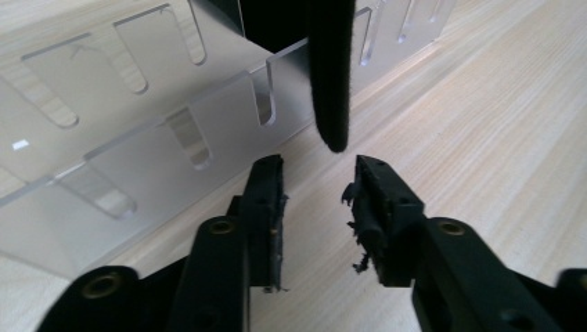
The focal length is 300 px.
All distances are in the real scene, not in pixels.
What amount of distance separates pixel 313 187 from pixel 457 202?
3.34 inches

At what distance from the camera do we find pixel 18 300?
14.2cm

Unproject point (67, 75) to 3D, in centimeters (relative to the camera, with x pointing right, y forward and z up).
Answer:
(-10.5, 13.8, 4.2)

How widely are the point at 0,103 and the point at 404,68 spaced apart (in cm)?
24.4

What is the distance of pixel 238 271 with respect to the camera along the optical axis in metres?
0.059

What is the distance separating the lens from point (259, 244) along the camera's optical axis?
0.080 metres

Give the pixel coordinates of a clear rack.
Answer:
[140,158]

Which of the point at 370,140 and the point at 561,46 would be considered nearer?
the point at 370,140

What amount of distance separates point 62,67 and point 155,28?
4.5cm

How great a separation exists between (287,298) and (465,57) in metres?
0.235

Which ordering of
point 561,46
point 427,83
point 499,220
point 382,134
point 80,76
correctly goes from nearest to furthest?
point 80,76, point 499,220, point 382,134, point 427,83, point 561,46

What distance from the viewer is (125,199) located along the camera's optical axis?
12.4cm

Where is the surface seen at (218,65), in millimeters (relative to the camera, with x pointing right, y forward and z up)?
(-48, 192, 64)

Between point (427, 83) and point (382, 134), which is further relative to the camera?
point (427, 83)

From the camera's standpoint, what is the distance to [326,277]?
0.153 metres

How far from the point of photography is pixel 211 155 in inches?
5.70

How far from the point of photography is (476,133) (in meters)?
0.203

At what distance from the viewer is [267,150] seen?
18.4cm
